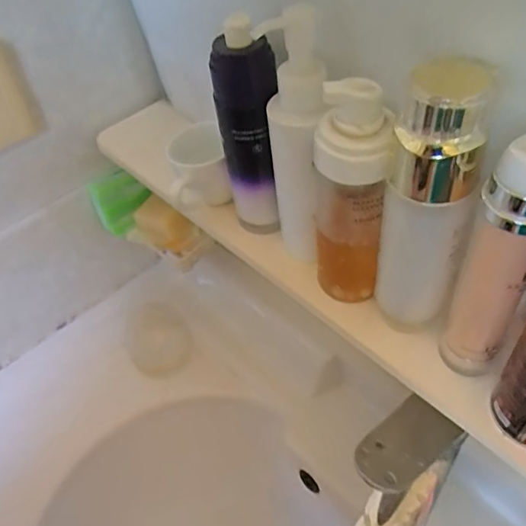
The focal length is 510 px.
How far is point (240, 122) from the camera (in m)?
0.341
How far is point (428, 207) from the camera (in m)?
0.257
